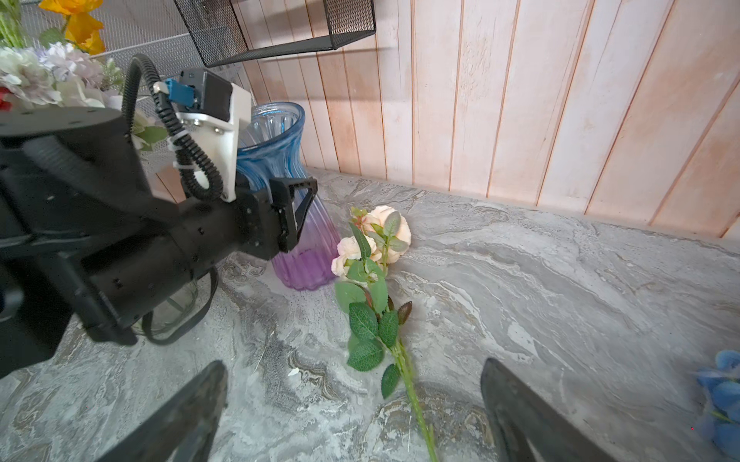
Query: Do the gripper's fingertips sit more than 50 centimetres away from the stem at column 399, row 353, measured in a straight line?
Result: No.
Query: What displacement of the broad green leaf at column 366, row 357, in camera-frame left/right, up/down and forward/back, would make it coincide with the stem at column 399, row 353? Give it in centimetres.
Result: 3.6 centimetres to the right, then 0.7 centimetres up, then 0.8 centimetres back.
